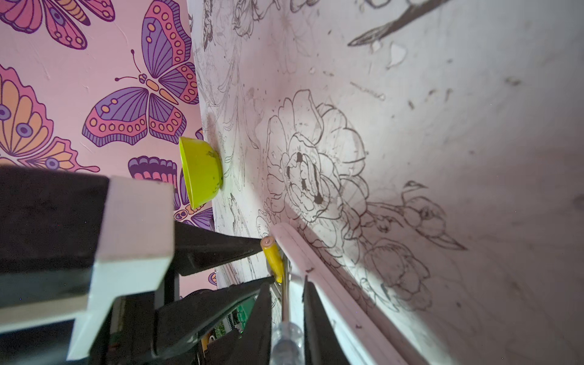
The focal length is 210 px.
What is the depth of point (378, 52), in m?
0.078
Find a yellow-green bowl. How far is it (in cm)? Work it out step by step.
Pixel: (200, 172)
Opposite edges: (198, 139), (206, 202)
Span in the image = sqrt((206 - 198)**2 + (202 - 139)**2) = 64 px
Physical span ~ 9.3 cm
Depth = focal length * physical span / span in the image = 210 * 9.3 / 64 = 30.5 cm
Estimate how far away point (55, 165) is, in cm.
38.1
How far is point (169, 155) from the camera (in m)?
0.475
